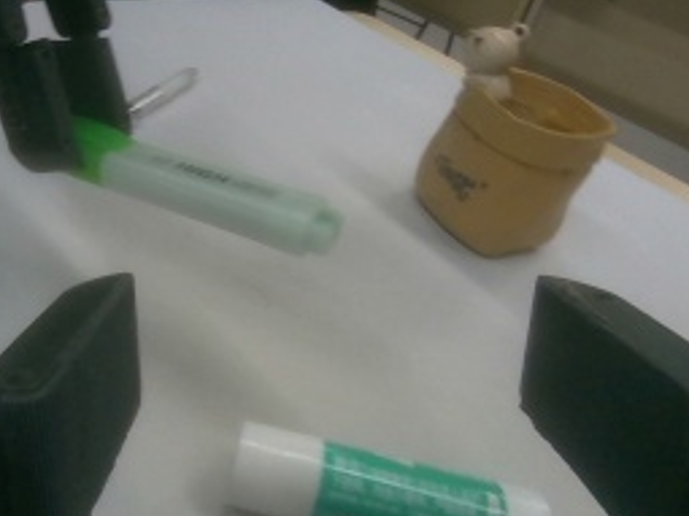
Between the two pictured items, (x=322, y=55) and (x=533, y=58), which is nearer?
(x=322, y=55)

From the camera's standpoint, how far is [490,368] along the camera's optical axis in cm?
26.6

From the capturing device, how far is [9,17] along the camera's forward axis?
0.518 ft

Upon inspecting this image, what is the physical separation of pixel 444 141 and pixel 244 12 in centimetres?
31.1

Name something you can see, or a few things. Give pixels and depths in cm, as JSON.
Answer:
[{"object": "glue stick", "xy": [390, 498], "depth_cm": 17.4}, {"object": "highlighter", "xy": [220, 195], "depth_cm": 18.2}]

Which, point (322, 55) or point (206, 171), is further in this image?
point (322, 55)

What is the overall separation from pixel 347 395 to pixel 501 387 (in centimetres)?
7.1

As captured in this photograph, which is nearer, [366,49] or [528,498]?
[528,498]

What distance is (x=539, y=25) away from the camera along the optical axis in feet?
5.25

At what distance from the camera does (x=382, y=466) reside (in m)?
0.18

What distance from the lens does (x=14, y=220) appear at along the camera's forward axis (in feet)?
0.83

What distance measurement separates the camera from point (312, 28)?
0.55m

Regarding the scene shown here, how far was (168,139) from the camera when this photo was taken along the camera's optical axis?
0.34 metres

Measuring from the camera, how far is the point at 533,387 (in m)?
0.10

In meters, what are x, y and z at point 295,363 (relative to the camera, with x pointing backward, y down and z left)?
(-0.236, 0.043, 0.020)

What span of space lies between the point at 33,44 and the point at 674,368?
7.14 inches

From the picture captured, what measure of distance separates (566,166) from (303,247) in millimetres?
172

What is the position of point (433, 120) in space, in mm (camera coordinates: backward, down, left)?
(-457, -104, -66)
